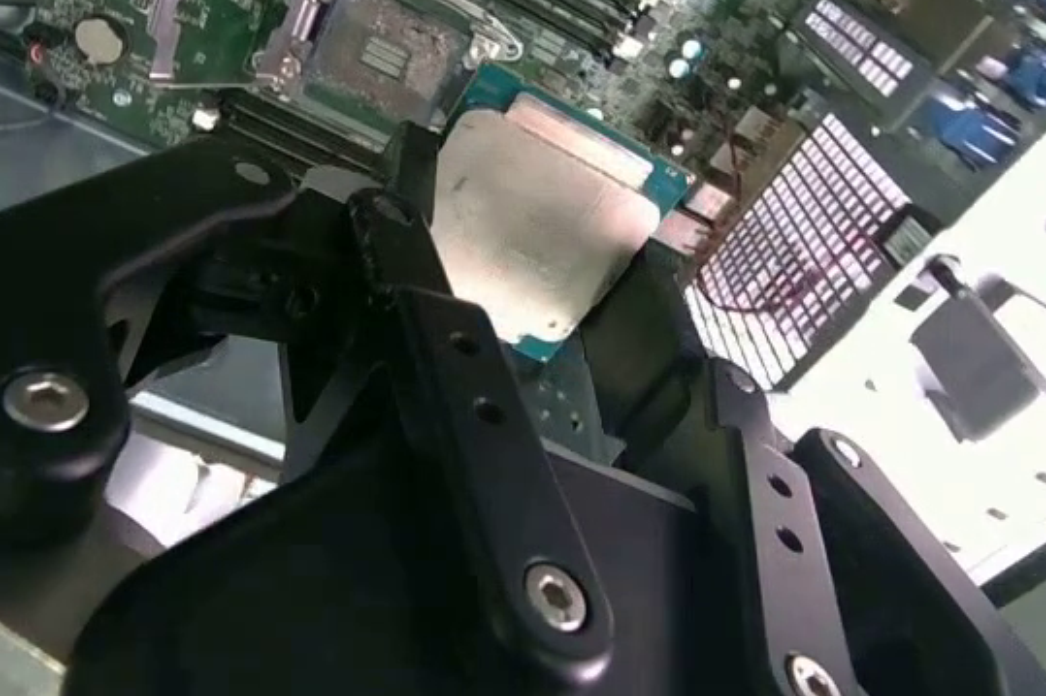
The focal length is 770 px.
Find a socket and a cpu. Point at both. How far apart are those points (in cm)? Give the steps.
Socket: at (385, 41), depth ≈ 32.9 cm
Cpu: at (536, 216), depth ≈ 14.6 cm
Offset across the image ≈ 9.9 cm
Depth offset = 32.9 - 14.6 = 18.3 cm
Distance = √(offset across the image² + depth offset²) = √(9.9² + 18.3²) = 20.8 cm
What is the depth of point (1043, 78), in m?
0.21
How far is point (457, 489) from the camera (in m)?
0.07
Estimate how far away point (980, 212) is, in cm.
19.6
